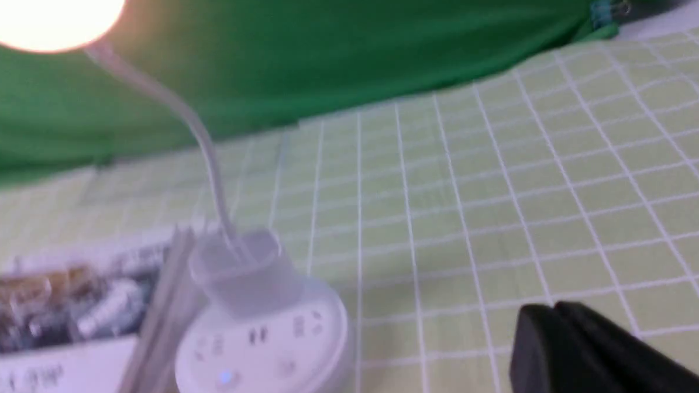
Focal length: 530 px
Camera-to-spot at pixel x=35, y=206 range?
Maybe 72 centimetres.
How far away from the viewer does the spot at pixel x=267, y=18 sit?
The depth is 62 centimetres.
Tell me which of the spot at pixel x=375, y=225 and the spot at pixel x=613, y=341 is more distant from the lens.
It would be the spot at pixel x=375, y=225.
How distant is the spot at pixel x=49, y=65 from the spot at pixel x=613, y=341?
Roughly 75 centimetres in a straight line.
